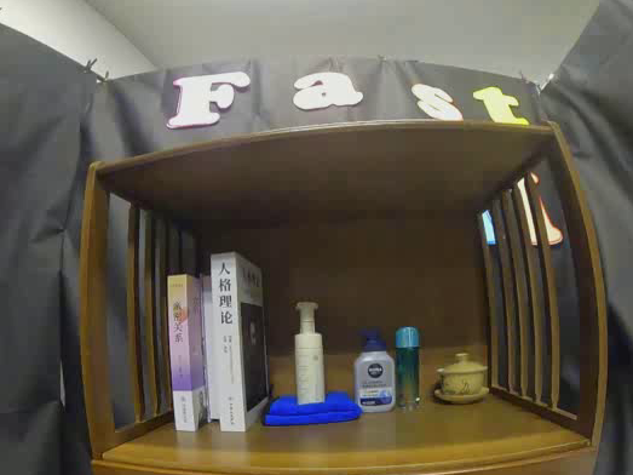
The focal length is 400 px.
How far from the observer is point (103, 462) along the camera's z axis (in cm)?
30.9

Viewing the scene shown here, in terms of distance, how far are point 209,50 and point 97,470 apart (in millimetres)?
2234

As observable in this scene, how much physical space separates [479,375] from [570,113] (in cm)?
162.2

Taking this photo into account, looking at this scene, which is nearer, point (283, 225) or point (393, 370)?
point (393, 370)

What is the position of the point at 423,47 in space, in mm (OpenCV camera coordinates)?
(571, -1198, 1838)

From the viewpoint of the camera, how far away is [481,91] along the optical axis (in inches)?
63.63

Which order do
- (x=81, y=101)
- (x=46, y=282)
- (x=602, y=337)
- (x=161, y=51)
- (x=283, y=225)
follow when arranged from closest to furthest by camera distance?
(x=602, y=337)
(x=283, y=225)
(x=46, y=282)
(x=81, y=101)
(x=161, y=51)

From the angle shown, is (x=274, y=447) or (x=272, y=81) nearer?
(x=274, y=447)

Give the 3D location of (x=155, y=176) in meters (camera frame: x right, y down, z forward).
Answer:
(-0.203, -0.100, 0.484)

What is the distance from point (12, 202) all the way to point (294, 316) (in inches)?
33.23

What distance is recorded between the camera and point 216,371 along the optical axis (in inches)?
19.69

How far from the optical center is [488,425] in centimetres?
40.7

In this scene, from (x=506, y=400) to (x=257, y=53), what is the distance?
80.87 inches

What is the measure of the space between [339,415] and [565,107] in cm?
185.2

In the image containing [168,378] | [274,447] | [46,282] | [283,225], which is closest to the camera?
[274,447]

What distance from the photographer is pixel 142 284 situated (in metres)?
0.53

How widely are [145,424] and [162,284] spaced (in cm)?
23.2

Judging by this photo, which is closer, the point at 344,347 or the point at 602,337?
the point at 602,337

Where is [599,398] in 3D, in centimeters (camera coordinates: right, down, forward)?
(29.9, 15.9, 29.9)

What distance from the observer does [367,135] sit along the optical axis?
0.44 meters

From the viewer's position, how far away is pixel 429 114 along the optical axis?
1.48 metres

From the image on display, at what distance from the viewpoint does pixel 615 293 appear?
1016mm

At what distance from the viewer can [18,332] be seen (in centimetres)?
71.4
